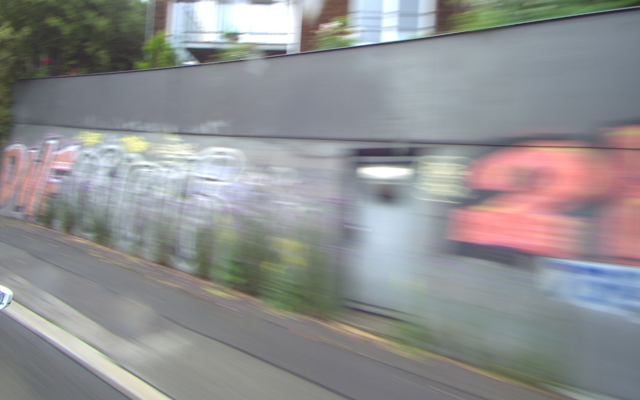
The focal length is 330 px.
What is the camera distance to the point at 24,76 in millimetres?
9106

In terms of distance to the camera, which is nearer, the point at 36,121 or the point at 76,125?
the point at 76,125

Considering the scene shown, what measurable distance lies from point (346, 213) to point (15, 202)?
373 inches

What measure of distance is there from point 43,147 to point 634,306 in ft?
37.9

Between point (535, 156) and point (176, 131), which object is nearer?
point (535, 156)

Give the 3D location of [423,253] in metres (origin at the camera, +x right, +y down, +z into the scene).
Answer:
(1.12, 0.47, 3.62)

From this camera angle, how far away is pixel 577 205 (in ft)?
9.78

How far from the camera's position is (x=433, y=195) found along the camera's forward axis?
3.67m

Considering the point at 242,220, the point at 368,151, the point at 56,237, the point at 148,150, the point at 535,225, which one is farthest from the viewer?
the point at 56,237

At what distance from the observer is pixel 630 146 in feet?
9.40

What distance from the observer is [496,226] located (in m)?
3.31

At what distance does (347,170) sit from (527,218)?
2.10 meters

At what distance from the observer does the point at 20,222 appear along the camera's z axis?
27.3 feet

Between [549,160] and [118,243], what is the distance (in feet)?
23.4

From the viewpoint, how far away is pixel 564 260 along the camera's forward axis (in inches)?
113

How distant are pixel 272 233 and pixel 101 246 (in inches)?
170

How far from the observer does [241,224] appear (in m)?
4.75

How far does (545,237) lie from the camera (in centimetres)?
310

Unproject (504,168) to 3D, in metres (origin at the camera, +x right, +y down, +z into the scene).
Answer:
(1.86, -0.39, 3.34)

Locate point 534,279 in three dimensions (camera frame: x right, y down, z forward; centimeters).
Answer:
(200, 63, 309)

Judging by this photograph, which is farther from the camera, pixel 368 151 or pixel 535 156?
pixel 368 151

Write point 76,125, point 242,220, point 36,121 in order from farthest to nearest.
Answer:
point 36,121 > point 76,125 > point 242,220

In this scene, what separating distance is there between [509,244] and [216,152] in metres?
4.49
